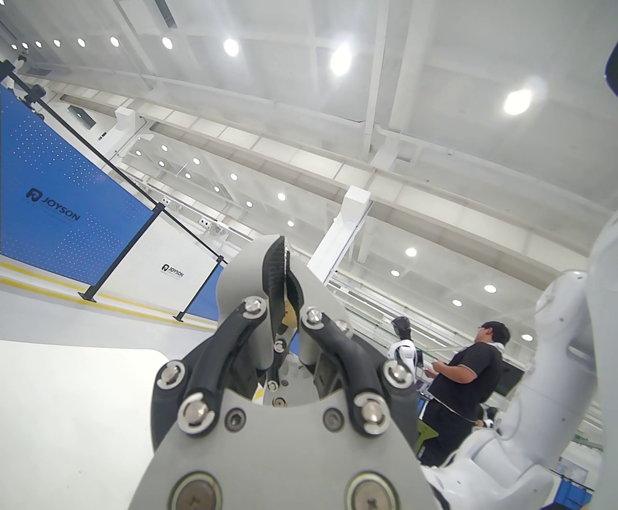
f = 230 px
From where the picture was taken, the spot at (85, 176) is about 1.713 m away.
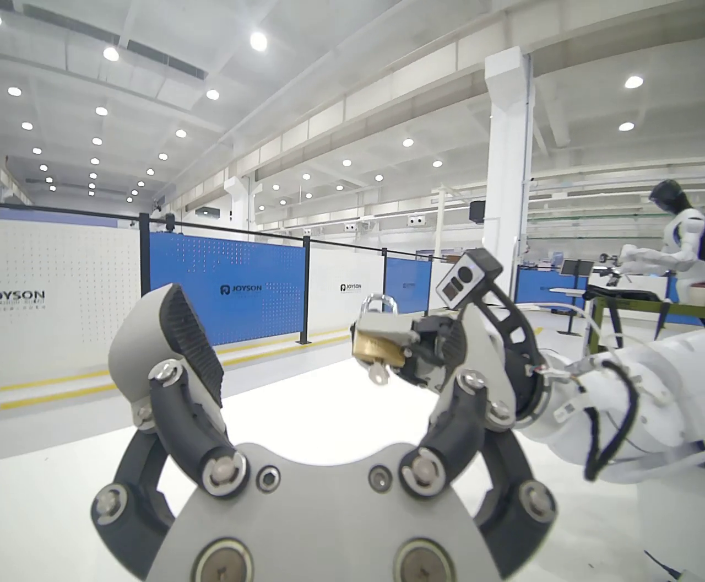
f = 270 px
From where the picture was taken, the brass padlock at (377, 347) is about 0.222 m away.
